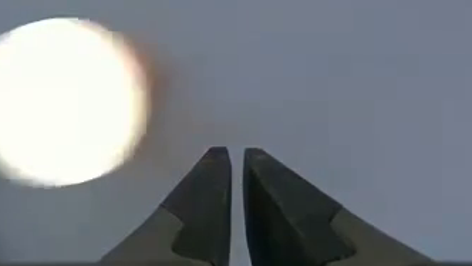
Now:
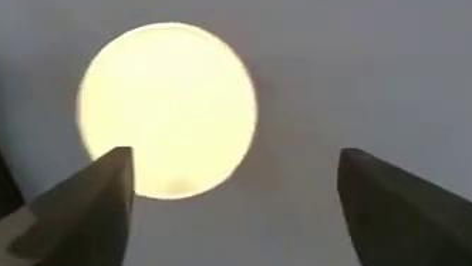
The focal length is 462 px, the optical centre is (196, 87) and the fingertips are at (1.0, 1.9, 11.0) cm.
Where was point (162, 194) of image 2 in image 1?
[48, 180]
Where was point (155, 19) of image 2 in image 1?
[54, 13]
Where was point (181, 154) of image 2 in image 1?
[63, 142]
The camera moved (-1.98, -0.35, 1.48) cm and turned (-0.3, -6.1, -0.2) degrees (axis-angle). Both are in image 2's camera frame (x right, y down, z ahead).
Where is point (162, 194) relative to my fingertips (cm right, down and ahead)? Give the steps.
Match in image 1: (48, 180)
Lens distortion: small
With the camera's turn undone = (48, 180) rotated by (0.3, 6.1, 0.2) degrees = (100, 175)
Shift in x = 100 - 162 = -62 px
Pixels from centre = 100 - 196 = -96 px
Depth = (focal length * move right - pixels from centre * move ahead) / shift = (462 * (-1.98) - (-96) * 1.48) / (-62) = (-914.76 - (-142.08)) / (-62) = -772.68 / (-62) = 12.5 cm
Right of the camera = (x - centre x) * depth / focal length = (162 - 196) * 12.5 / 462 = -0.9 cm
Down from the camera = (y - centre y) * depth / focal length = (194 - 87) * 12.5 / 462 = 2.9 cm
Offset = (right, down, depth) - fingertips = (-0.9, 2.9, 12.5) - (1.0, 1.9, 11.0) = (-1.9, 1.0, 1.5) cm
Between the fingers? maybe
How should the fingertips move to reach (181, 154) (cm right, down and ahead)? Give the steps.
Match in image 1: (63, 142)
Lens distortion: small
With the camera's turn undone = (63, 142) rotated by (0.3, 6.1, 0.2) degrees = (115, 138)
Shift in x = 115 - 181 = -66 px
Pixels from centre = 115 - 196 = -81 px
Depth = (focal length * move right - pixels from centre * move ahead) / shift = (462 * (-1.98) - (-81) * 1.48) / (-66) = (-914.76 - (-119.88)) / (-66) = -794.88 / (-66) = 12.0 cm
Right of the camera = (x - centre x) * depth / focal length = (181 - 196) * 12.0 / 462 = -0.4 cm
Down from the camera = (y - centre y) * depth / focal length = (154 - 87) * 12.0 / 462 = 1.7 cm
Offset = (right, down, depth) - fingertips = (-0.4, 1.7, 12.0) - (1.0, 1.9, 11.0) = (-1.4, -0.2, 1.0) cm
Between the fingers? maybe
